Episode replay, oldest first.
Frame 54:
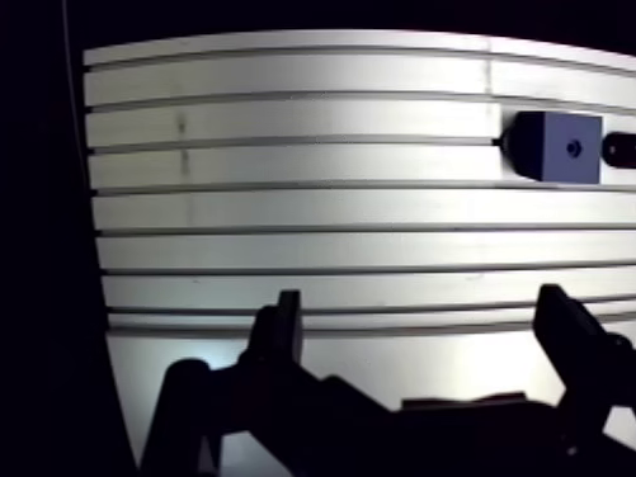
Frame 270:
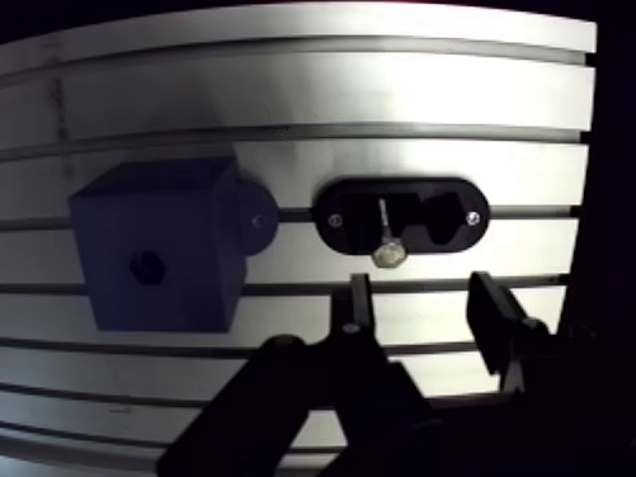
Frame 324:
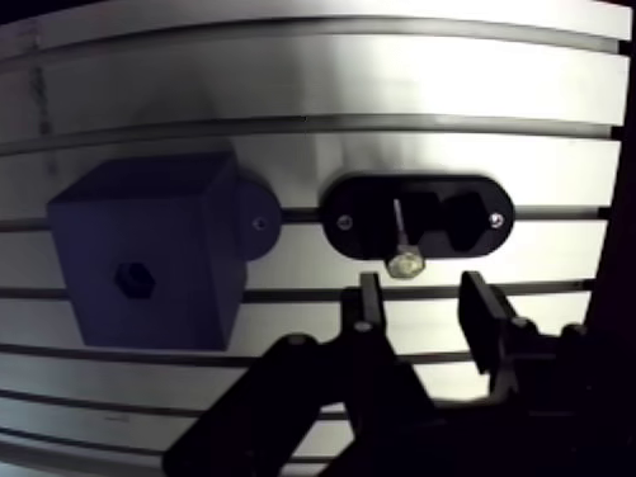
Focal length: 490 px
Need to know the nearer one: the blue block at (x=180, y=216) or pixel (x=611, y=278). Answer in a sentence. Between the blue block at (x=180, y=216) and pixel (x=611, y=278), the one more in the foreground is the blue block at (x=180, y=216).
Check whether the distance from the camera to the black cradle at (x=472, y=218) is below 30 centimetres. yes
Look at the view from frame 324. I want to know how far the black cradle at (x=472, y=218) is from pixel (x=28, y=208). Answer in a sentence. Taking depth into account, the black cradle at (x=472, y=218) and pixel (x=28, y=208) are 25.5 centimetres apart.
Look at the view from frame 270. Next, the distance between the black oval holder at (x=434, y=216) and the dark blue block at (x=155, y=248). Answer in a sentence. In the real scene, the black oval holder at (x=434, y=216) and the dark blue block at (x=155, y=248) are separated by 14.3 centimetres, point to point.
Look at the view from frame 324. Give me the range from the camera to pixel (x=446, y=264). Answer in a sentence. The estimated depth of pixel (x=446, y=264) from the camera is 27.4 centimetres.
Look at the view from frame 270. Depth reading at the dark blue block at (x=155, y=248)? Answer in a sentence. The dark blue block at (x=155, y=248) is at a depth of 22.2 centimetres.
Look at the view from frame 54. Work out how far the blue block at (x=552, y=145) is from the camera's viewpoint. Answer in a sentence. The blue block at (x=552, y=145) lies at roughly 45.5 centimetres from the camera.
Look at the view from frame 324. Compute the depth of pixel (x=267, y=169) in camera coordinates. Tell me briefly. Measured from the camera, pixel (x=267, y=169) is 25.1 centimetres away.
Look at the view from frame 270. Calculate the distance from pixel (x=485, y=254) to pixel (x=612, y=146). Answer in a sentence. The real-world distance between pixel (x=485, y=254) and pixel (x=612, y=146) is approximately 124.6 centimetres.
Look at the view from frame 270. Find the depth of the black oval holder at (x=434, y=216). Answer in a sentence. The camera sees the black oval holder at (x=434, y=216) at a depth of 25.4 centimetres.
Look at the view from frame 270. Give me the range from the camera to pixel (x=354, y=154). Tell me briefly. The depth of pixel (x=354, y=154) is 27.5 centimetres.
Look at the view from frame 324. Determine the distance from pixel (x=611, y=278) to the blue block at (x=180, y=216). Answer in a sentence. The 3D distance between pixel (x=611, y=278) and the blue block at (x=180, y=216) comes to 156.4 centimetres.
